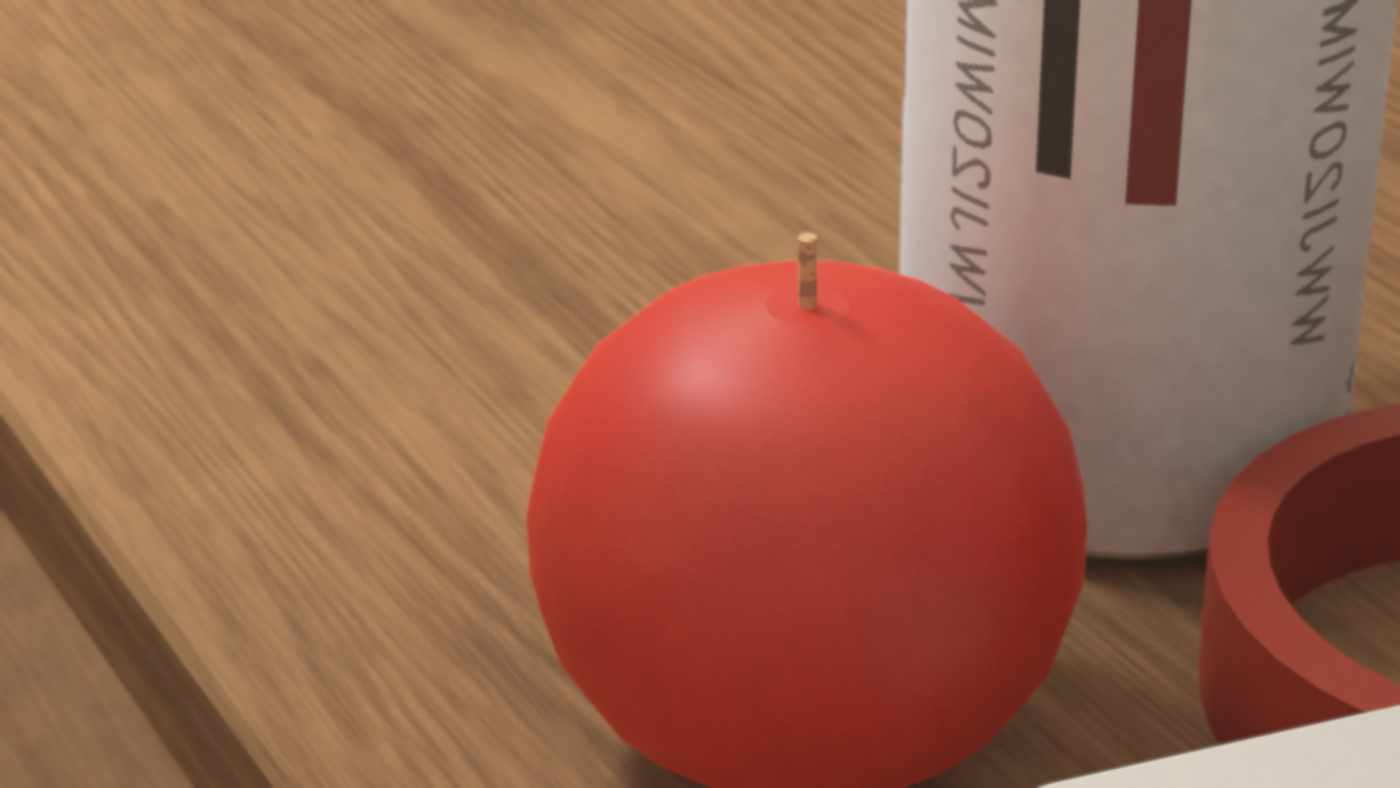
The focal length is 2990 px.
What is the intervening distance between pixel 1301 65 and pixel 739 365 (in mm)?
99

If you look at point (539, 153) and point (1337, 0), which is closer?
point (1337, 0)

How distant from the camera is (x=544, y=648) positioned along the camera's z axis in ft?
1.496

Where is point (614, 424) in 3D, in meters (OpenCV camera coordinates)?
(-0.011, 0.004, 0.395)

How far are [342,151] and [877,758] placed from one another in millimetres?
250

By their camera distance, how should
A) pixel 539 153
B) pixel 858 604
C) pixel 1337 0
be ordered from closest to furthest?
1. pixel 858 604
2. pixel 1337 0
3. pixel 539 153

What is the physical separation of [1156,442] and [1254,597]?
0.133 ft

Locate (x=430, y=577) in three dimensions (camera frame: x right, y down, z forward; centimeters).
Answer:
(-4.3, 2.9, 47.3)

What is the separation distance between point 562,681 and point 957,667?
0.081m

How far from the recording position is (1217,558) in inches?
16.99

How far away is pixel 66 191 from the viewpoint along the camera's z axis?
0.590m

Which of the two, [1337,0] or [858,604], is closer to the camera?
[858,604]

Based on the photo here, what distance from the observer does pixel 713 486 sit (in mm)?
383

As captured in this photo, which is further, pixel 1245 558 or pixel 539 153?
pixel 539 153

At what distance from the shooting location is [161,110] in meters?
0.622

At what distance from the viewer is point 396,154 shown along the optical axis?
60.2 centimetres

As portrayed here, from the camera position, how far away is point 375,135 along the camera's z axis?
61.0 cm

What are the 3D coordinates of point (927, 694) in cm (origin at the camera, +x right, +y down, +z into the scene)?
(3.0, 3.9, 38.9)

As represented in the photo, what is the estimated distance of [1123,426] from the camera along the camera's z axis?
455 millimetres

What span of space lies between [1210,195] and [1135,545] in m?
0.061

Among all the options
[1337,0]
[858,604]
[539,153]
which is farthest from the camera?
[539,153]

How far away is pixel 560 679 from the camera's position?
449mm

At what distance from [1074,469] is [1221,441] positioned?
6.0 centimetres
